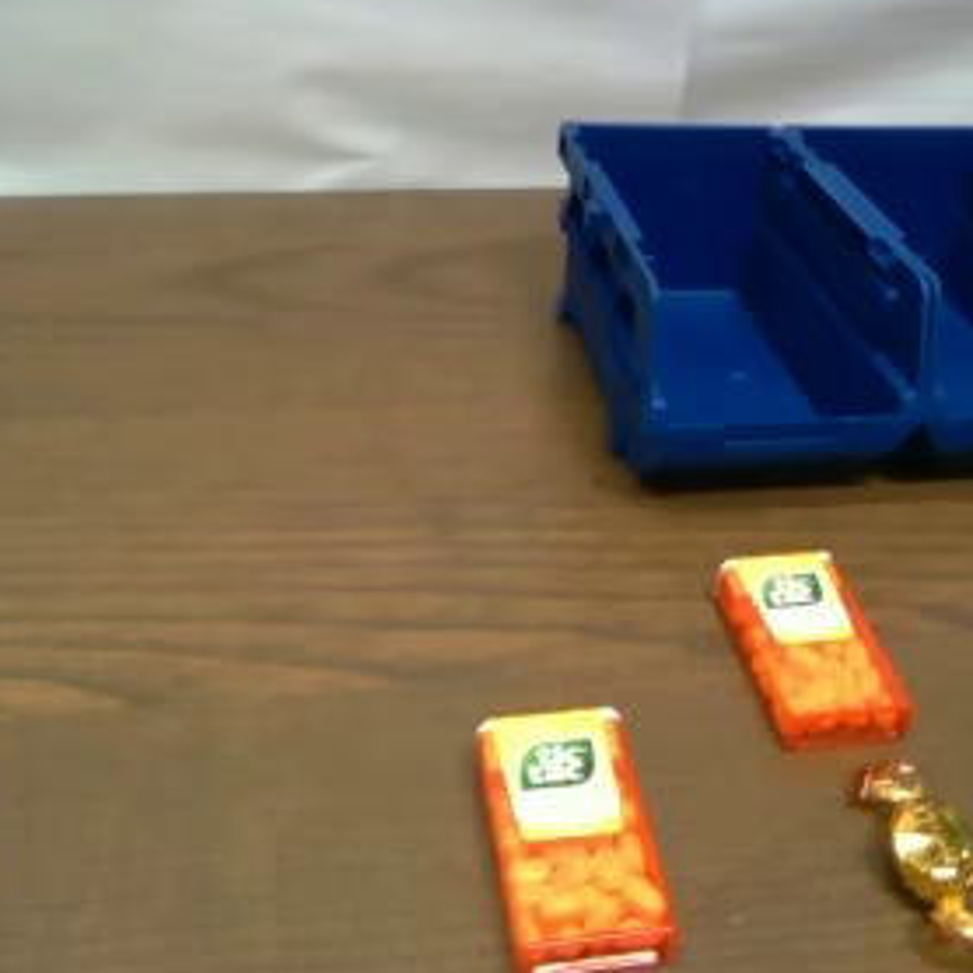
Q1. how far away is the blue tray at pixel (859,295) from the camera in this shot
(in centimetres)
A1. 42.0cm

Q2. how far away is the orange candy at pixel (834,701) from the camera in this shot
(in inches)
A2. 12.4in

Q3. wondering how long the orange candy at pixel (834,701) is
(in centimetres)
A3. 6.0cm

